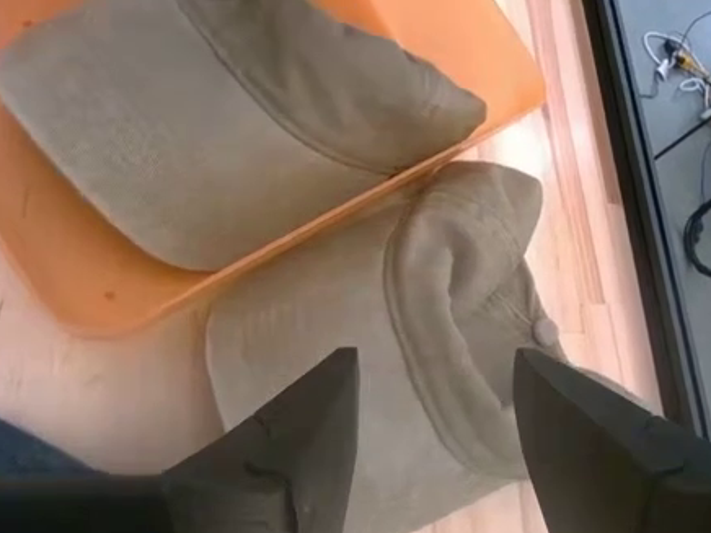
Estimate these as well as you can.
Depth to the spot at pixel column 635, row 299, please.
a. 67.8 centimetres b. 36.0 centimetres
b. 36.0 centimetres
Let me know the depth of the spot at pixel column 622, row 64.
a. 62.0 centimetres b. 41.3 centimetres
b. 41.3 centimetres
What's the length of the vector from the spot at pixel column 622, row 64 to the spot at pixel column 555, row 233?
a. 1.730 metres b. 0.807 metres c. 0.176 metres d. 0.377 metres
c. 0.176 metres
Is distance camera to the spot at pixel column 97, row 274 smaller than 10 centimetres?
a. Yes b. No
b. No
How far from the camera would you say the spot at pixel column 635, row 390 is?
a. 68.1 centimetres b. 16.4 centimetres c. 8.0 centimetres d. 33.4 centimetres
d. 33.4 centimetres
